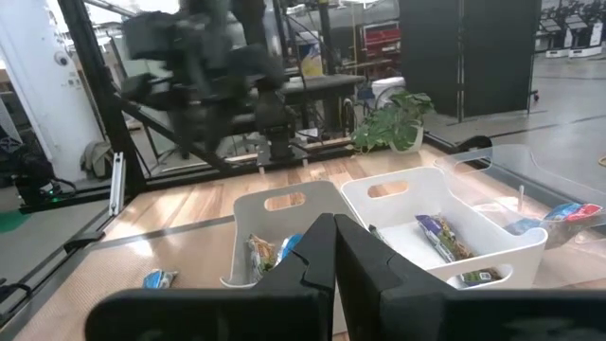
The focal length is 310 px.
How far off is the point at <184, 44> from whoever took this picture, in cm? No need to be exact. 28
Compare the depth of the point at <134, 31> and the point at <57, 269>. Which is farther? point at <57, 269>
The point at <77, 174> and the point at <184, 44>: distance, in cm? No need to be exact. 380
what's the real distance the point at <511, 15> to the point at <134, 31>
[cm] No need to be exact. 382
